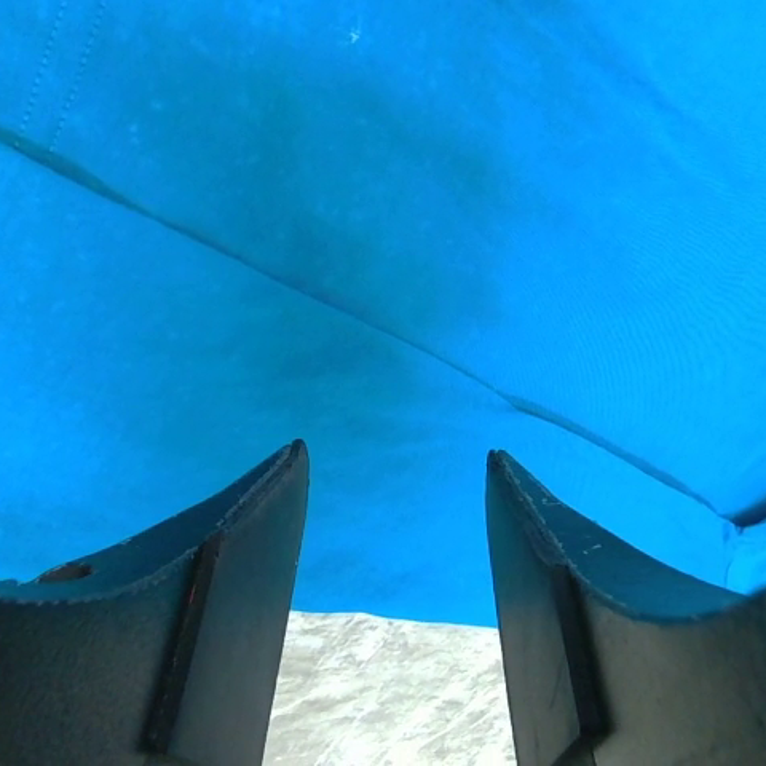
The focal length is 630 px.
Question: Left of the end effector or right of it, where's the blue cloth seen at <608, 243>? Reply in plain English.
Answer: The lateral correction needed for the blue cloth seen at <608, 243> is to the right.

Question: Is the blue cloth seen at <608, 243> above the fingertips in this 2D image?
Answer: Yes.

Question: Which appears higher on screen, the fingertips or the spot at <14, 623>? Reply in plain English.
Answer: The fingertips are higher in the photo.

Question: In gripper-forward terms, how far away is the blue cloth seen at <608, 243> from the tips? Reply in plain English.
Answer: Along where the gripper points, the separation between its tips and the blue cloth seen at <608, 243> is 10.4 centimeters.

